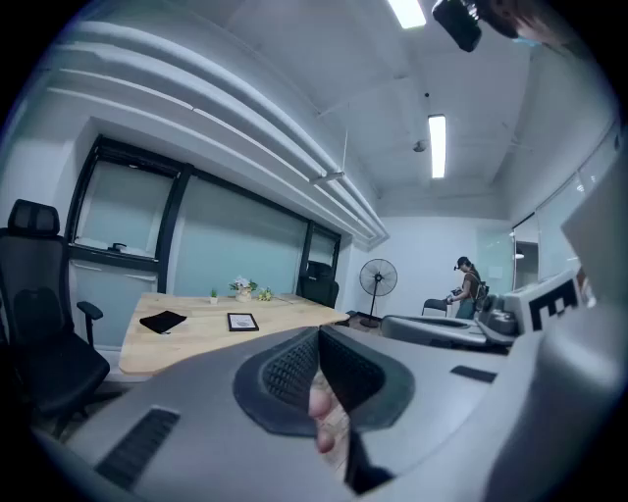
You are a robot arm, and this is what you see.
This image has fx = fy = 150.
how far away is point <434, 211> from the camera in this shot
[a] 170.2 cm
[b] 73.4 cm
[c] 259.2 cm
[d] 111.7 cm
[c] 259.2 cm
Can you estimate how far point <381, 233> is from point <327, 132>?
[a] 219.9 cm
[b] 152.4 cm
[a] 219.9 cm
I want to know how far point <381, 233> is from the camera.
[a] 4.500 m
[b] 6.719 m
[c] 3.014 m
[c] 3.014 m
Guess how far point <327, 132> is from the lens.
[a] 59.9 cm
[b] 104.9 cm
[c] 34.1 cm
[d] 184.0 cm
[d] 184.0 cm
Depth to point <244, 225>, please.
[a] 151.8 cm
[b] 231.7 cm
[a] 151.8 cm
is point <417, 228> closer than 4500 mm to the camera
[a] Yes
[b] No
[a] Yes
